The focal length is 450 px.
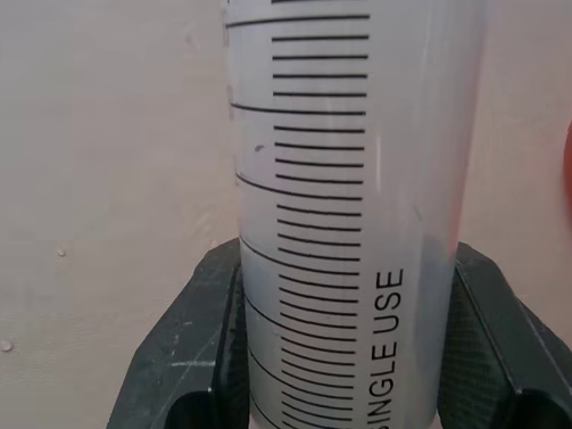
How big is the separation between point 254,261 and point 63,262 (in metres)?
0.070

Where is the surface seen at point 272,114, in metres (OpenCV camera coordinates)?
(-0.002, -0.013, 0.062)

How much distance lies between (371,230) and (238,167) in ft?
0.074

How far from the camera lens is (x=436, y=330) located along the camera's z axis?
0.068 m

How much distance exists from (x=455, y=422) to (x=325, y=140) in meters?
0.047

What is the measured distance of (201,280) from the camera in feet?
0.243

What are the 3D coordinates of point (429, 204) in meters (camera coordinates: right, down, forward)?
(0.019, -0.001, 0.061)

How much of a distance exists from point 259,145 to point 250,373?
3.8cm

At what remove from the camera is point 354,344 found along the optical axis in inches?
2.52

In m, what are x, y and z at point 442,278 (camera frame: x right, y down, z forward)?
(0.023, 0.009, 0.066)

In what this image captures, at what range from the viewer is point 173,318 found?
0.067m

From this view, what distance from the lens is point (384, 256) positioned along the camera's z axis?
0.061 metres

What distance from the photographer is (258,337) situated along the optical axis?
71mm

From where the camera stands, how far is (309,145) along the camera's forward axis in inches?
2.37

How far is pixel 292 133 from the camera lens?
0.061 meters

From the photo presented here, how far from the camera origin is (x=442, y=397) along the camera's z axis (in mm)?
74

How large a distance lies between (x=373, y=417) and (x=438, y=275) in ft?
0.077

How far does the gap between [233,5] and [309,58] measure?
1.5 cm
